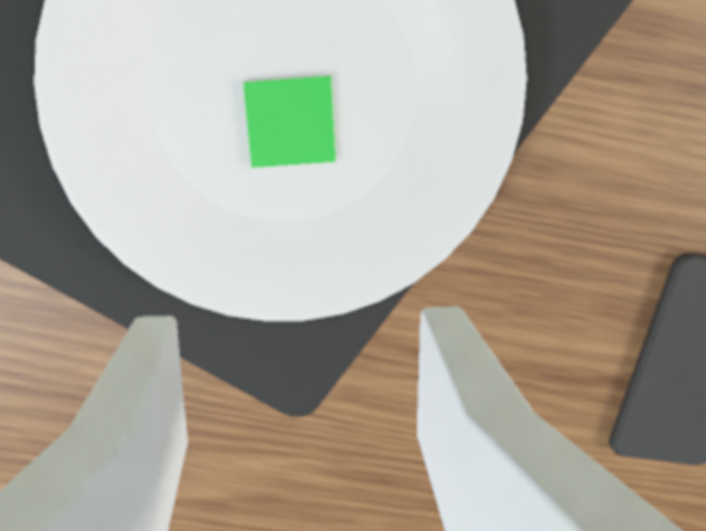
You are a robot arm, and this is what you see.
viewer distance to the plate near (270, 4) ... 34.7 cm
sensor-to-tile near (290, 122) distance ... 36.8 cm
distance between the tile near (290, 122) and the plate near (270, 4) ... 6.2 cm
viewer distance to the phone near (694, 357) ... 45.1 cm
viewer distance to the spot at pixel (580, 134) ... 39.5 cm
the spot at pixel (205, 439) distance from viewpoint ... 45.6 cm
